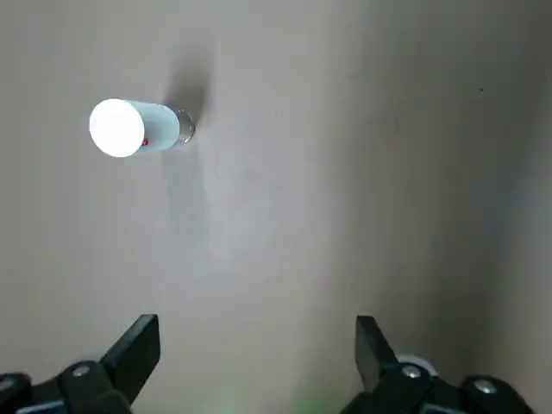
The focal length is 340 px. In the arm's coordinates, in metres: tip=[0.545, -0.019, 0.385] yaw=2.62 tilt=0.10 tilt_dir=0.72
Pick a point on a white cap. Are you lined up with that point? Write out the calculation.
White cap: at (117, 131)
Going straight down, the gripper lands at: (284, 189)
Offset right in the image ~ -0.169 m
Offset up in the image ~ 0.090 m
Image right, in the arm's axes = (cos(yaw), sin(yaw)) = (cos(2.62), sin(2.62)) = (-0.867, 0.498)
Image up, in the arm's axes = (-sin(yaw), cos(yaw)) = (-0.498, -0.867)
Move = offset right * image right + offset up * image up = -0.169 * (-0.867, 0.498) + 0.090 * (-0.498, -0.867) = (0.102, -0.162) m
Target = tip + move = (0.545, -0.019) + (0.102, -0.162) = (0.647, -0.181) m
Length of the move = sqrt(0.102**2 + (-0.162)**2) = 0.191 m
Lined up (within 0.02 m)? 0.191 >= 0.02, so no
